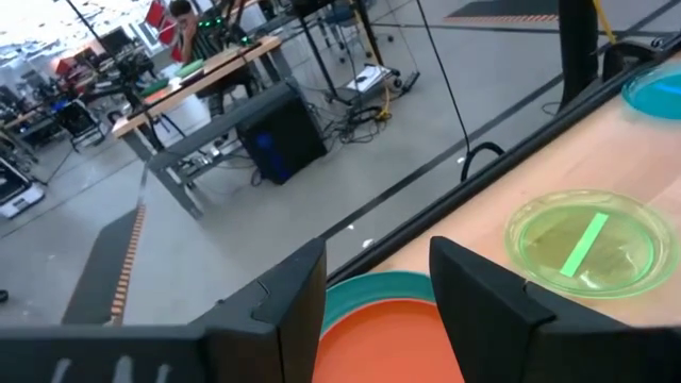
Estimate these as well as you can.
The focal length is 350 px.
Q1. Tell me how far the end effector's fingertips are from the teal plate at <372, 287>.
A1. roughly 30.0 centimeters

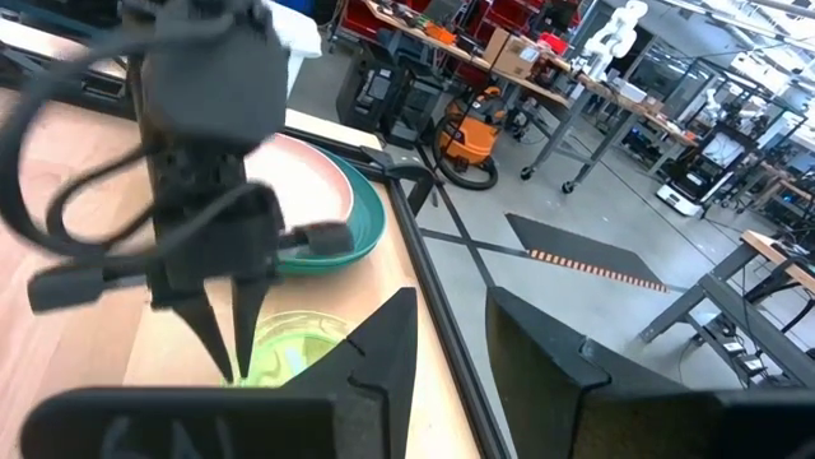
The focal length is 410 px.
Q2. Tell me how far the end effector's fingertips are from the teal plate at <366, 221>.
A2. roughly 43.7 centimeters

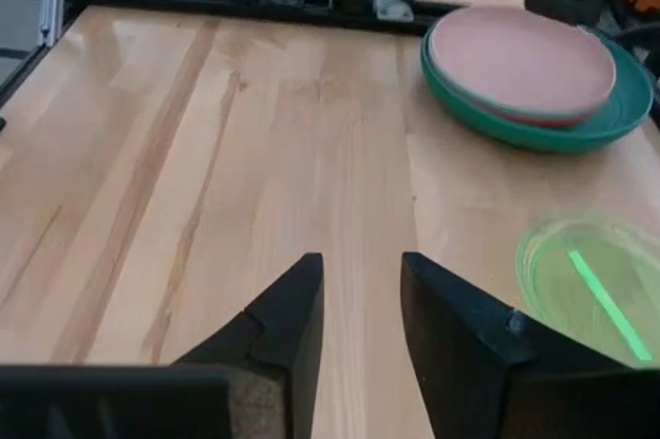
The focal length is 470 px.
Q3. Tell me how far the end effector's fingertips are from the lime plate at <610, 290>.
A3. roughly 35.9 centimeters

